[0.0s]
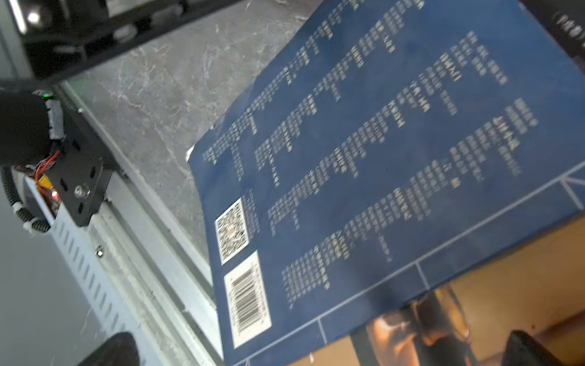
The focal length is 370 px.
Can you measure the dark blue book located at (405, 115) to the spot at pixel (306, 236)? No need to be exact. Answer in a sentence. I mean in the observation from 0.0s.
It comes to 6 centimetres.
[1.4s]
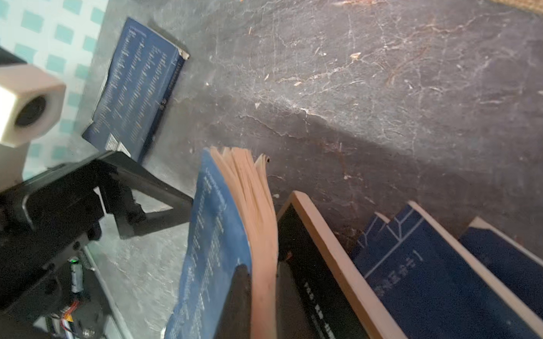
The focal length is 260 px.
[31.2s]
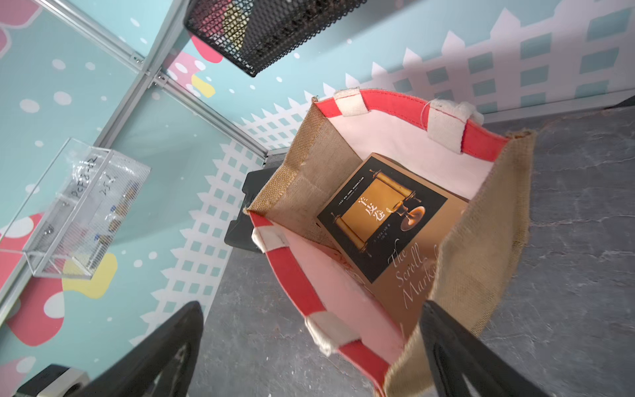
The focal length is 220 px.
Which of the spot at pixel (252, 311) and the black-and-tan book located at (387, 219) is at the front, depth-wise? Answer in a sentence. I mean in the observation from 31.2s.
Pretty sure it's the black-and-tan book located at (387, 219).
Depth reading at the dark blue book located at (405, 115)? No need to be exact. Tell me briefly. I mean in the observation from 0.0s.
13 centimetres, roughly.
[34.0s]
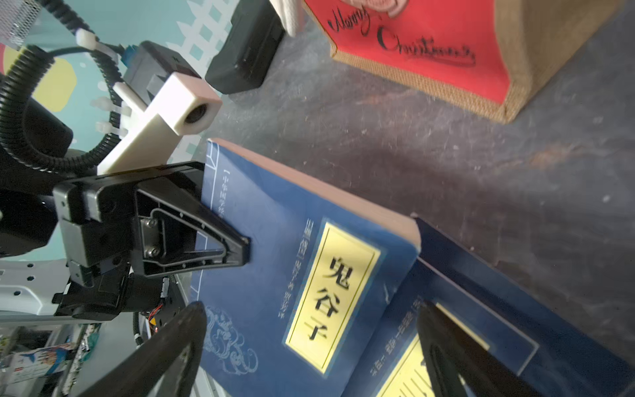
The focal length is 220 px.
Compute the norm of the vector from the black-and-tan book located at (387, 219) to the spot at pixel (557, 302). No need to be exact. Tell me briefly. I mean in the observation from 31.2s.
About 21 centimetres.
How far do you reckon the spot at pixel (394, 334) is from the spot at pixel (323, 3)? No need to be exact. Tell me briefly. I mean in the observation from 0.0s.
About 14 centimetres apart.
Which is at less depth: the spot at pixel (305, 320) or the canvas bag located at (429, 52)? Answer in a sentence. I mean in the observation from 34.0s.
The spot at pixel (305, 320) sits closer.
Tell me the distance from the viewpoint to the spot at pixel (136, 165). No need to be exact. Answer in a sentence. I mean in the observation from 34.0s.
I'd estimate 16 centimetres.
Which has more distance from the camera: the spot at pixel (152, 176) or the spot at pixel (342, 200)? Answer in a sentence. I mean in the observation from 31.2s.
That would be the spot at pixel (152, 176).
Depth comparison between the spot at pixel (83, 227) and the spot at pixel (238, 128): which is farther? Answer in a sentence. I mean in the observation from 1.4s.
I'd go with the spot at pixel (238, 128).
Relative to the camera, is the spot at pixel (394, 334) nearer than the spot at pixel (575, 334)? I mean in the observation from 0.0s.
No
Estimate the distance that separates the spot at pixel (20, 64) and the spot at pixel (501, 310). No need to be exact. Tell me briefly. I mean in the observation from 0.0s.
Straight line: 16 centimetres.
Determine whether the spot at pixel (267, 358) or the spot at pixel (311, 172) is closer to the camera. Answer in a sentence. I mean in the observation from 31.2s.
The closer one is the spot at pixel (311, 172).
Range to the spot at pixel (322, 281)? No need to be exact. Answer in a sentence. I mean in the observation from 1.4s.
That's 14 centimetres.
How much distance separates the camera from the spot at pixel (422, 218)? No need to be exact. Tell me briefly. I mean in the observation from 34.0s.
Somewhere near 19 centimetres.
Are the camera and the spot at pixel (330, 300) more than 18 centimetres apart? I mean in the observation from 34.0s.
No
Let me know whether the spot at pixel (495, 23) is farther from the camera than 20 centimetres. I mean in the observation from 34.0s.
No
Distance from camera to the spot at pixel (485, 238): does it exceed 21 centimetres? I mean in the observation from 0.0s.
No
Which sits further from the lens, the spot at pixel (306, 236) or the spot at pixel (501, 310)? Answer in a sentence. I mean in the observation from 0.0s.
The spot at pixel (306, 236) is farther.
